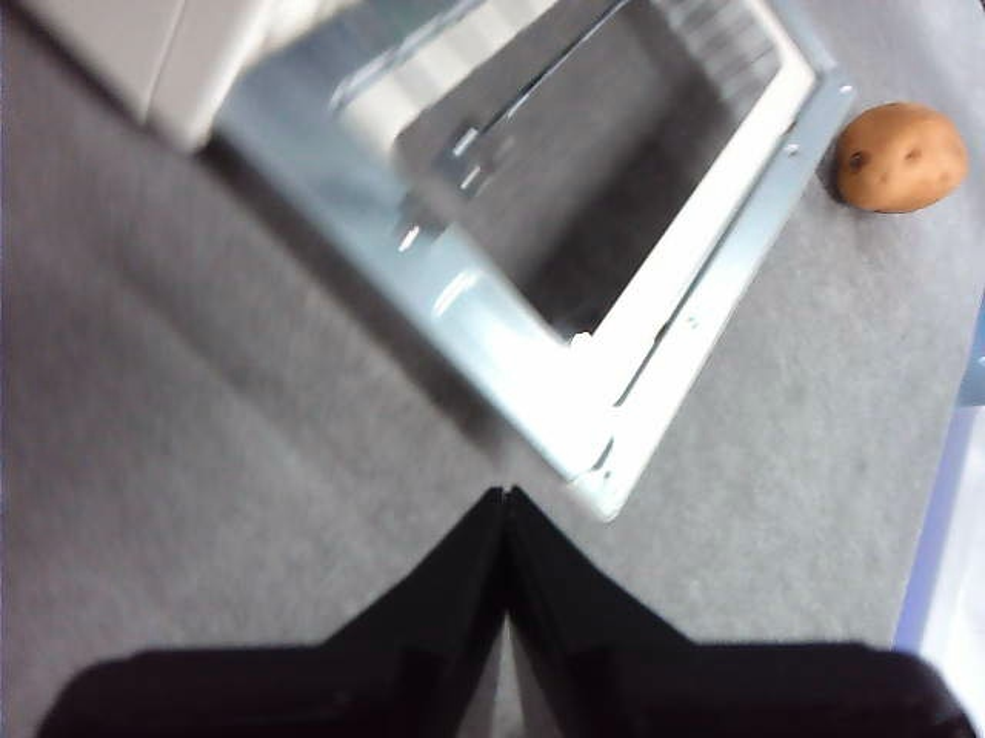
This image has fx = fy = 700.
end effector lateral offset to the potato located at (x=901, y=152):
22 cm to the right.
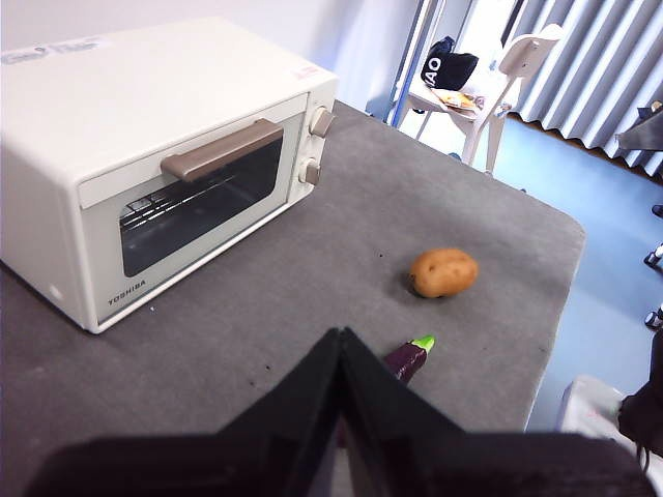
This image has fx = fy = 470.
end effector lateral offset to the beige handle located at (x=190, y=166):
13 cm to the left.
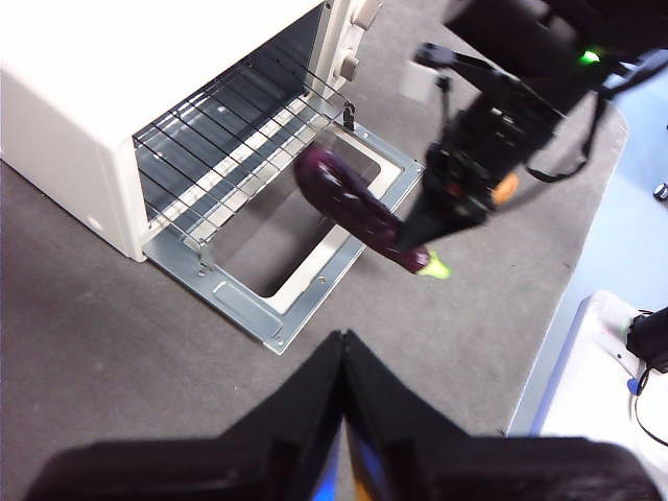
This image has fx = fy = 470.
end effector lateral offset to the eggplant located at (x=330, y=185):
1 cm to the left.
